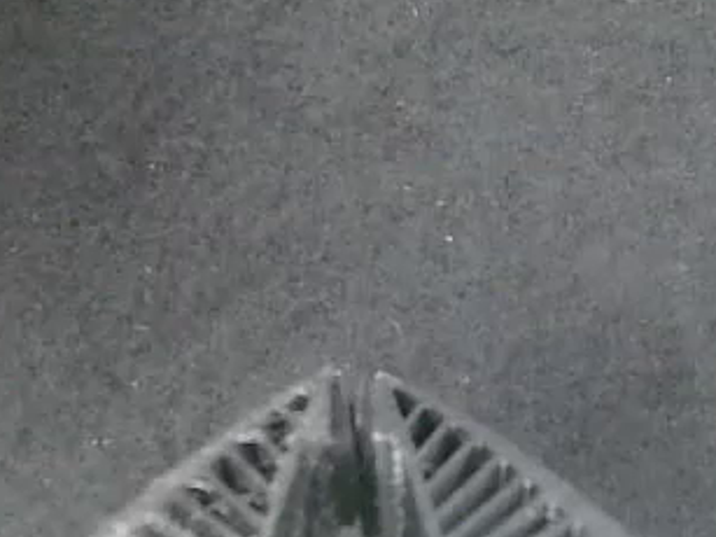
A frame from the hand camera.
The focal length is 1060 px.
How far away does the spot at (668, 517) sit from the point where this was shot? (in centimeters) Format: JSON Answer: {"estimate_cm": 16.4}
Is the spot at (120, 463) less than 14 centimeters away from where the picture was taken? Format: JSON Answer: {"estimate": false}
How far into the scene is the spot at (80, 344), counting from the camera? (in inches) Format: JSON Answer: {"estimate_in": 7.2}
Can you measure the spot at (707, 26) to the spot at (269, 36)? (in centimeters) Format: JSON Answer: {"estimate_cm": 8.1}
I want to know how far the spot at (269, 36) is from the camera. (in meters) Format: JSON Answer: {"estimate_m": 0.199}
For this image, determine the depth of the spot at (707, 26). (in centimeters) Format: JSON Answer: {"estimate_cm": 19.2}
